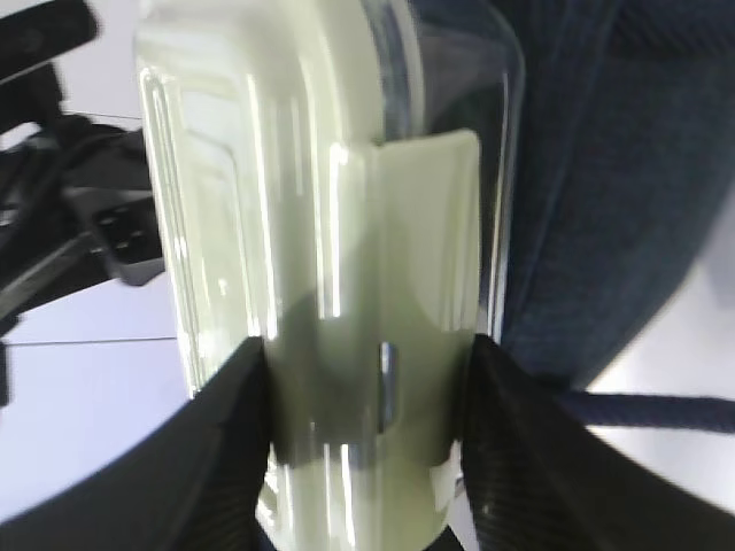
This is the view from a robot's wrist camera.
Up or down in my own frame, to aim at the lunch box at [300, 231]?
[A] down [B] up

[B]

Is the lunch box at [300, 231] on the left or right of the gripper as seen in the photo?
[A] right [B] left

[B]

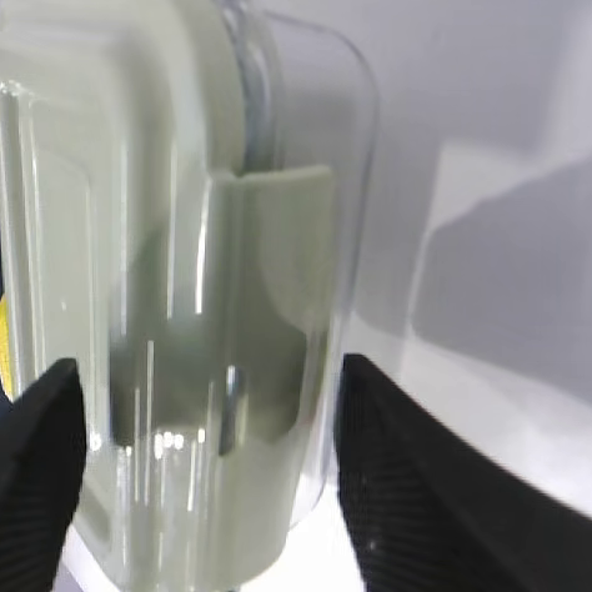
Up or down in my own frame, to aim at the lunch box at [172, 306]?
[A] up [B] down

[A]

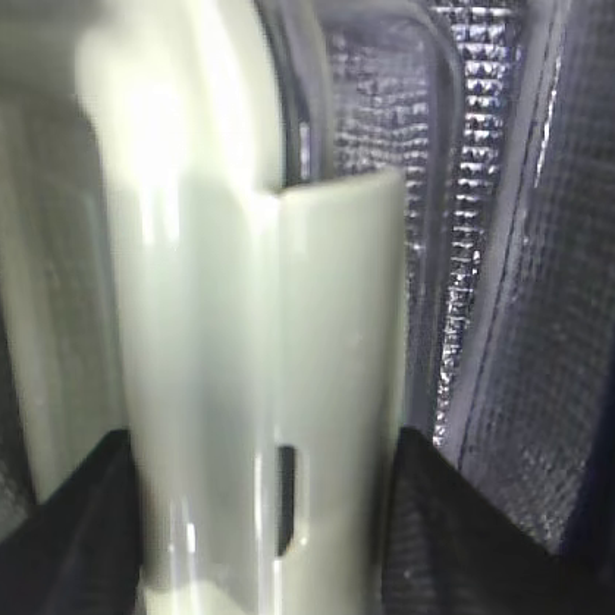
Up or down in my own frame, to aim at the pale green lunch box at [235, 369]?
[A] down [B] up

[B]

